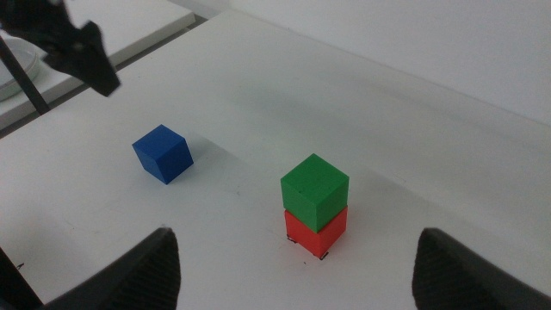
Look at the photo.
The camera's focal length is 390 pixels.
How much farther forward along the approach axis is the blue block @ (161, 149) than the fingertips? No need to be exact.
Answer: 38 centimetres
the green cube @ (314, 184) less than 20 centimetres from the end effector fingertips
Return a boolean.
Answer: false
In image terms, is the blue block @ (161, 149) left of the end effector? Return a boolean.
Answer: true
